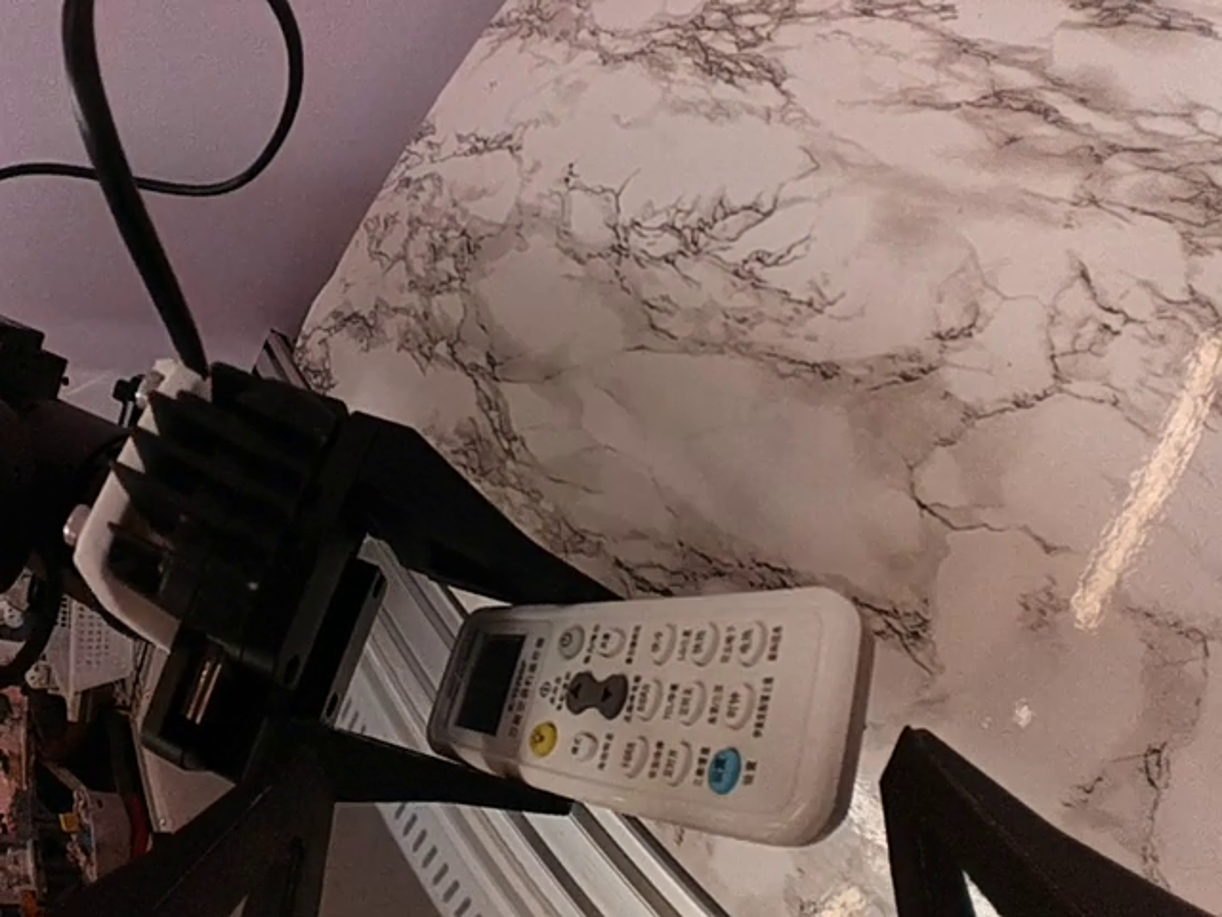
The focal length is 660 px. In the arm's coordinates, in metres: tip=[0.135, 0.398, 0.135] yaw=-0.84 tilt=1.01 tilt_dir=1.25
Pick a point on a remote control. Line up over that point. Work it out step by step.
Remote control: at (711, 715)
Going straight down, the gripper lands at: (695, 767)
Gap right in the picture ~ 0.001 m
Gap up in the picture ~ 0.010 m
Picture right, in the arm's axes = (cos(yaw), sin(yaw)) = (cos(-0.84), sin(-0.84)) = (0.667, -0.745)
Picture up, in the arm's axes = (-sin(yaw), cos(yaw)) = (0.745, 0.667)
Move = gap right * picture right + gap up * picture up = 0.001 * (0.667, -0.745) + 0.010 * (0.745, 0.667) = (0.008, 0.006) m
Target = tip + move = (0.135, 0.398) + (0.008, 0.006) = (0.143, 0.404) m
Length of the move = sqrt(0.008**2 + 0.006**2) = 0.010 m
Lined up to begin with (within 0.02 m)? 0.010 < 0.02, so yes
